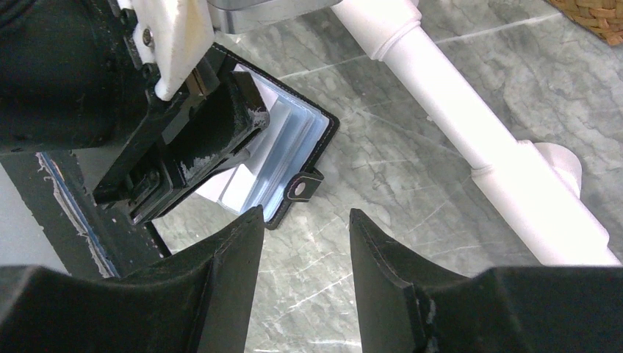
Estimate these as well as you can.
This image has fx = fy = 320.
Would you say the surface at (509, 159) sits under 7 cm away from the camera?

No

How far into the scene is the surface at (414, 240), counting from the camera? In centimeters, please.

About 23.4 cm

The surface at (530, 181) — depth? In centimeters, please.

About 15.6 cm

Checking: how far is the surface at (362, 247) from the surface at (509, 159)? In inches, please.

About 4.1 in

